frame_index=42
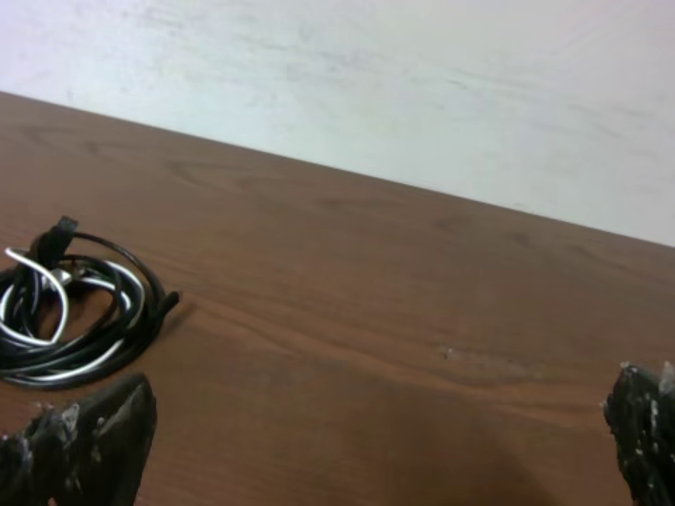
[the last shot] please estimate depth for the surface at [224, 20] 56.7cm
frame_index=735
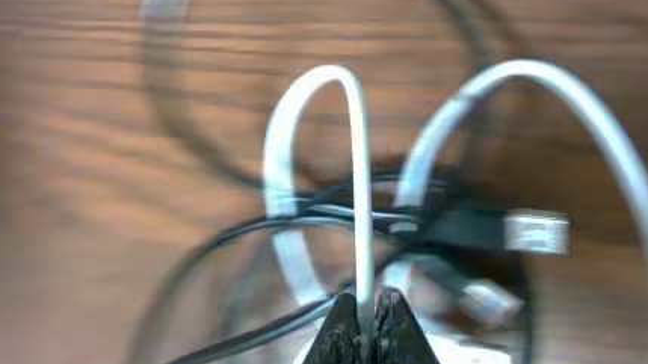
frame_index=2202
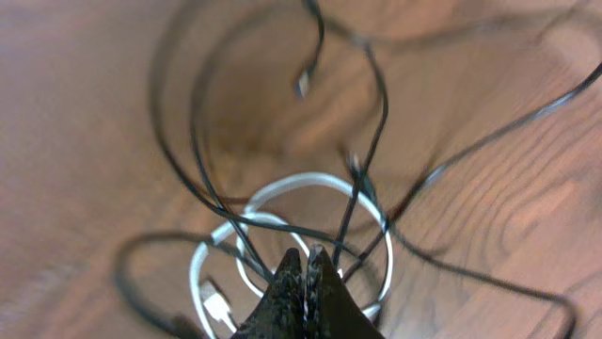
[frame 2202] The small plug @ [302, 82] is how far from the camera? 28.9cm
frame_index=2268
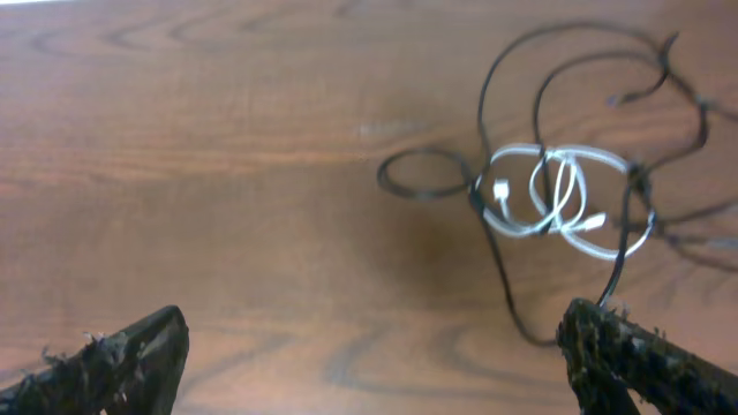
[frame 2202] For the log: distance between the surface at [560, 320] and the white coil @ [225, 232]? 27.9cm
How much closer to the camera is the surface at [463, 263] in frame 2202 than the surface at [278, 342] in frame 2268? 7.9cm
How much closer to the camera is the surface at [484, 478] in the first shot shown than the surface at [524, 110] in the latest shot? 17.1cm
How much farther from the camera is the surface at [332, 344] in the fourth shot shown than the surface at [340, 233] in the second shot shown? 15.6cm
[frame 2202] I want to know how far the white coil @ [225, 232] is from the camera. 25.2cm
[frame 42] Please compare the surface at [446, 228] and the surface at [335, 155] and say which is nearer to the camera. the surface at [446, 228]
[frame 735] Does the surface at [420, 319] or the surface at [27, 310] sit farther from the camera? the surface at [27, 310]
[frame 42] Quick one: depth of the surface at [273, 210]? 50.6cm
